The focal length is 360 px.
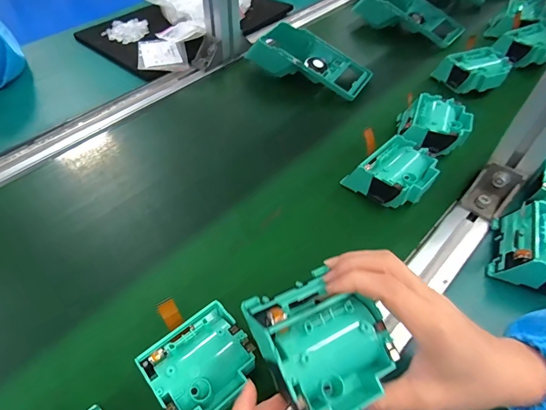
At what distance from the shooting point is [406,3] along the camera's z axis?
719mm

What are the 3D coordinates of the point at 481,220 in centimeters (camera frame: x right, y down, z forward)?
(21.3, 1.6, 39.6)

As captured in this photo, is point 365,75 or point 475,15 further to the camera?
point 475,15

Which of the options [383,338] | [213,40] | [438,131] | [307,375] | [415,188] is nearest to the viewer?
[307,375]

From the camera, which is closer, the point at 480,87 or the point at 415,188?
the point at 415,188

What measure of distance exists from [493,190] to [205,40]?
465 millimetres

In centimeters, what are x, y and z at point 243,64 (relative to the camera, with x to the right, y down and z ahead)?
(-5.3, -24.0, 62.3)

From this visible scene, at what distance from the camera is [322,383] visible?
21.5 cm

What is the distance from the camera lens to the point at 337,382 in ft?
0.72

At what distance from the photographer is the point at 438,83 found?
0.58m

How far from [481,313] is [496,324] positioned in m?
0.01

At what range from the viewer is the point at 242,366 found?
0.26 m

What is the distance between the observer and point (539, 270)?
0.32 m

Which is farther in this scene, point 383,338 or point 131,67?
point 131,67

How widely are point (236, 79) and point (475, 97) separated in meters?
0.37

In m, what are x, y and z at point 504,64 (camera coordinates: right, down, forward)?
(0.321, -0.196, 0.544)

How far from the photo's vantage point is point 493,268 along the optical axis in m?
0.34

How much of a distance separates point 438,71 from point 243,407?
553 mm

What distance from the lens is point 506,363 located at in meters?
0.23

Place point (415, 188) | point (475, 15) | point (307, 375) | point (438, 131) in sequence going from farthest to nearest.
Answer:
1. point (475, 15)
2. point (438, 131)
3. point (415, 188)
4. point (307, 375)

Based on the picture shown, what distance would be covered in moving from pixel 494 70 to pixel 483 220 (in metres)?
0.26

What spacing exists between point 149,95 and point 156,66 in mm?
54

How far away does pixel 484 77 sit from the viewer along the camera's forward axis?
0.52m
